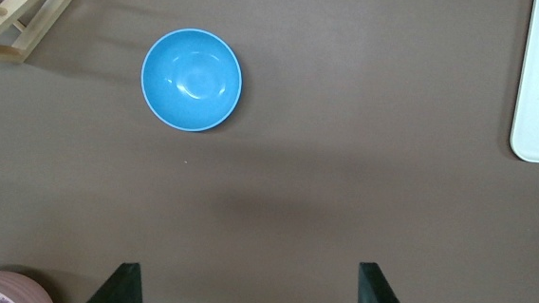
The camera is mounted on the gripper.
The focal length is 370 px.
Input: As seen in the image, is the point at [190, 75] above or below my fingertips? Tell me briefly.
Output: The point at [190, 75] appears above the fingertips in the image.
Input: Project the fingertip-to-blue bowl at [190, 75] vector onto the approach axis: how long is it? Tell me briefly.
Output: 36.7cm.
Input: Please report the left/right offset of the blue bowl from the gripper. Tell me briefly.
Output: From here, 11.0cm to the left.
